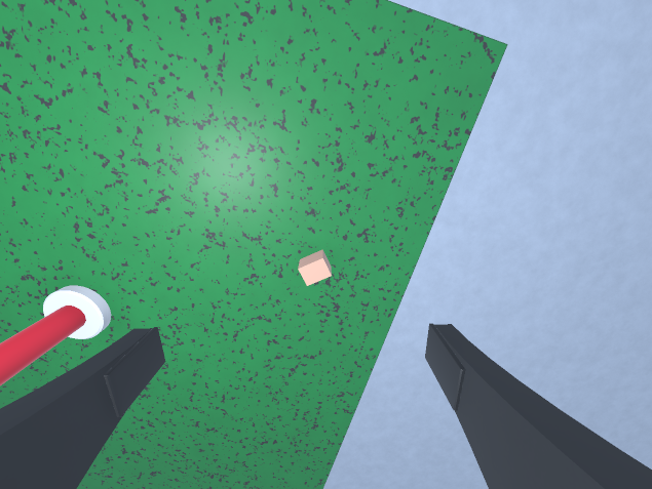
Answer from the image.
From the viewpoint of this shot, is the block at (314, 268) under 560 mm away? Return JSON. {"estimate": true}
Tell me how far into the scene the surface at (547, 107) sits, measured from the camera. I need it in millimeters. Return JSON. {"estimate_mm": 1014}
what is distance of the surface at (370, 321) to the camera
I need it in millimeters. Return JSON. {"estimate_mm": 465}
How far is the surface at (399, 295) from where the picture was taken? I need it in millimeters. Return JSON. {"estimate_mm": 451}
What's the camera's distance to the surface at (163, 39)? I need it in millimeters. Return JSON. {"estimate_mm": 343}
Please give distance of the block at (314, 268) from the surface at (370, 321). I need it in millimeters. Return JSON. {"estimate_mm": 153}
Which has the larger depth value, the surface at (241, 34) or the surface at (247, 253)? Return JSON. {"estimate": "surface at (247, 253)"}
Give an estimate of the distance between the surface at (399, 295) and the surface at (241, 34). I need it in millimeters. Return JSON. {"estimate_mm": 417}
